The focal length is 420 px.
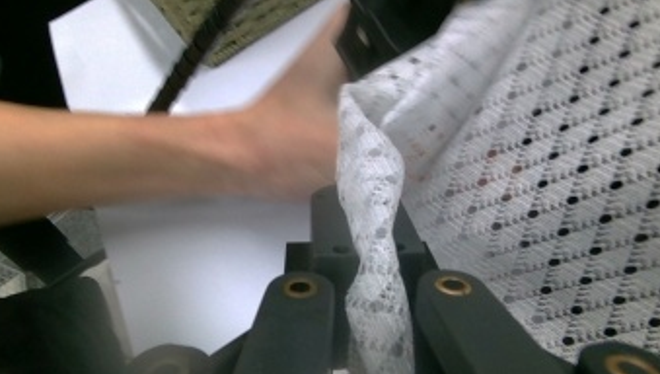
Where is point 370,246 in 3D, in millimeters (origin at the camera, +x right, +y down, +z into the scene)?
(8, 12, 85)

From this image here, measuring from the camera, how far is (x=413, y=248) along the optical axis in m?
0.087

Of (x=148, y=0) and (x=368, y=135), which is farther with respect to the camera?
(x=148, y=0)

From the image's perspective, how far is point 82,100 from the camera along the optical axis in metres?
0.355

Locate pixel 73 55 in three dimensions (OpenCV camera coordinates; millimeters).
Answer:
(-257, -131, 411)

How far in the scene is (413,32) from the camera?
12.8 cm

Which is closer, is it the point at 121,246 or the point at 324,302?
the point at 324,302

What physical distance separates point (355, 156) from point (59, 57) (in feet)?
1.450

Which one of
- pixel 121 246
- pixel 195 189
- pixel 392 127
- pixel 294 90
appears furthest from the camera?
pixel 121 246

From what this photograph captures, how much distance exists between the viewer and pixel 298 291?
7.5 centimetres

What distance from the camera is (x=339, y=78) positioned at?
154 mm

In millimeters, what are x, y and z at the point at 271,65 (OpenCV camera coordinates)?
(-43, -89, 310)

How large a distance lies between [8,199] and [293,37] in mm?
216

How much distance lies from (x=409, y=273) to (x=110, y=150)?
0.618ft

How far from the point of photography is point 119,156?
21.6 centimetres

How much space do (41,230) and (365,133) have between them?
528 millimetres

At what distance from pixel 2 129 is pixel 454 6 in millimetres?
237

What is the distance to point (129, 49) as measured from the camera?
381 mm

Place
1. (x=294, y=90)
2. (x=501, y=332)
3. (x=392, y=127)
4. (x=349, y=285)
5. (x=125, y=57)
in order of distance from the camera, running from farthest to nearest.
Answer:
1. (x=125, y=57)
2. (x=294, y=90)
3. (x=392, y=127)
4. (x=349, y=285)
5. (x=501, y=332)

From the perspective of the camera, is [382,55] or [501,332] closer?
[501,332]

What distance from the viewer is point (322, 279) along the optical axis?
7.5cm

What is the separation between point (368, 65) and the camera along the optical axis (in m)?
0.125

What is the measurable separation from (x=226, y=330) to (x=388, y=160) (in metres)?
0.141
